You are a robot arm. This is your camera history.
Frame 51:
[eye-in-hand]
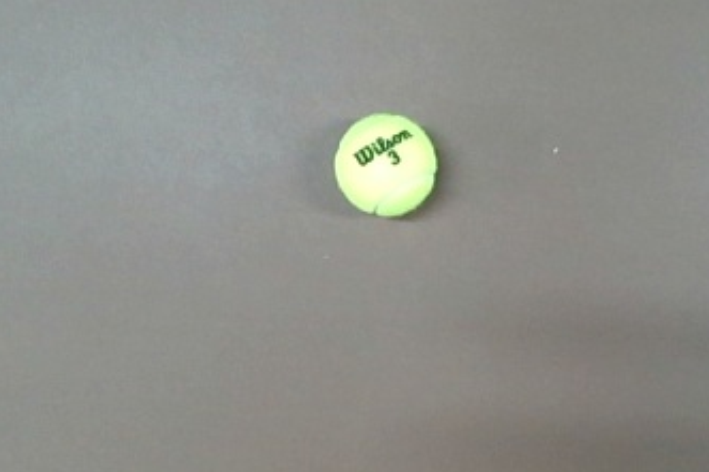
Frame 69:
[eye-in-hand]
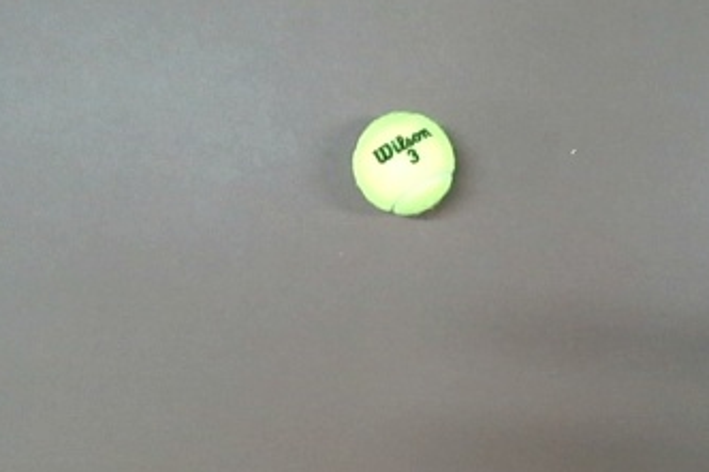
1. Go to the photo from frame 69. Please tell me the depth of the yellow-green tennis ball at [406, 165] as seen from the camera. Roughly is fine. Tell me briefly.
It's 54 cm away.
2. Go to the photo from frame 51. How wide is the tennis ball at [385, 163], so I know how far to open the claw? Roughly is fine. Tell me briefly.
roughly 7 cm
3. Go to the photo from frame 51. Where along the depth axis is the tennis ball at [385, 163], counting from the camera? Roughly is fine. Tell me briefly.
The tennis ball at [385, 163] sits about 54 cm away.
